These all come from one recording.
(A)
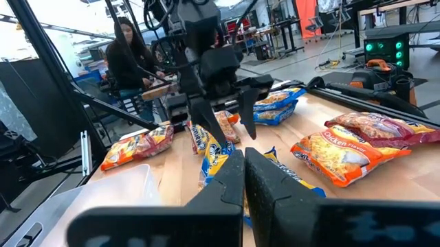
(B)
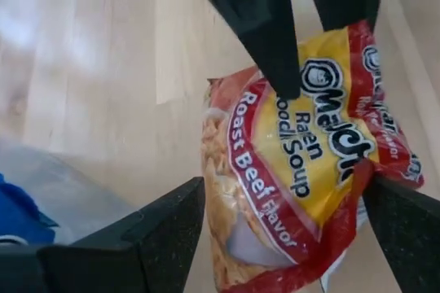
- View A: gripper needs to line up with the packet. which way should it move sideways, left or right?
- Right.
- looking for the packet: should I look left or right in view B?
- Right.
